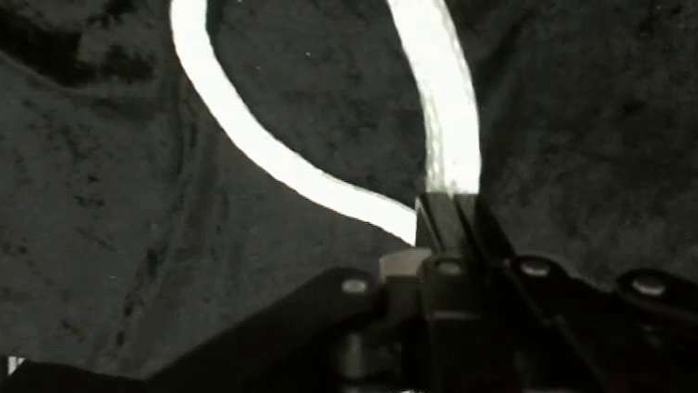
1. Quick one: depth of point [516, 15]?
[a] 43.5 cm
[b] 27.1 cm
[b]
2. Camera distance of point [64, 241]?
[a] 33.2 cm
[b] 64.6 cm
[a]
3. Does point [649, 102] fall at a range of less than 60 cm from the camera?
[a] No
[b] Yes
[b]
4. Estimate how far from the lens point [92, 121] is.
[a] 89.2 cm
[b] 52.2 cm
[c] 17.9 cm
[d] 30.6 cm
[d]
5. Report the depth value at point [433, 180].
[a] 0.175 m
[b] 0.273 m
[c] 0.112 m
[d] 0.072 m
[a]
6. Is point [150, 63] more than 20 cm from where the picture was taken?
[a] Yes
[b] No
[a]
